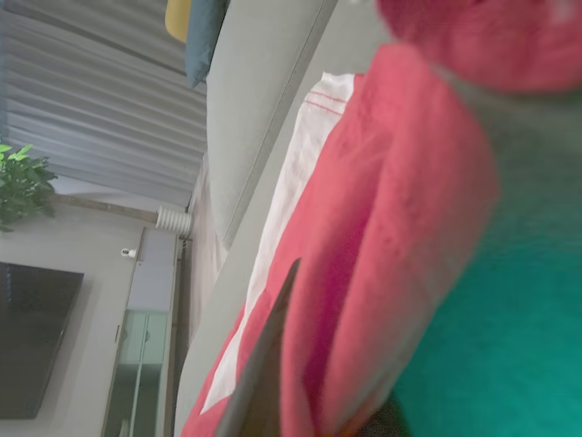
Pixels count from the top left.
Input: distance from camera to the spot at (23,153) in m?
Output: ~3.00 m
Input: Depth reading at the spot at (177,123) in m?
Output: ~3.67 m
Input: how far away is the spot at (133,316) from the spot at (78,170)
(in m)
Output: ~2.34 m
Input: Estimate the distance that separates the spot at (23,153) and the spot at (131,38). (in m)
Output: ~1.53 m
Input: Estimate the camera's range to the spot at (78,170). (in m)
Output: ~3.74 m
